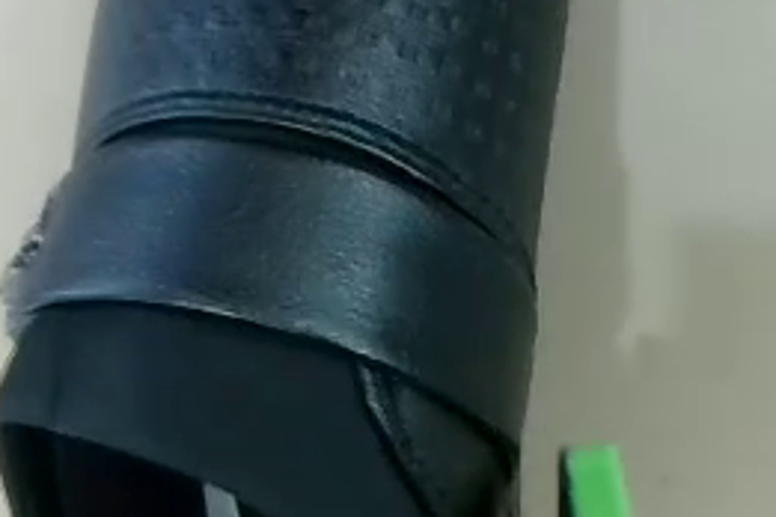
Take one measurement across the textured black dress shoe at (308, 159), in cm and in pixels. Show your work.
Actual size: about 6.0 cm
Opposite edges: (79, 142), (541, 178)
Apparent size = sqrt((541 - 79)^2 + (178 - 142)^2) = 463 px
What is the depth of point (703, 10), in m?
0.185
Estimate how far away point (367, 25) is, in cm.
12.8
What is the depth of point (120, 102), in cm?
13.1
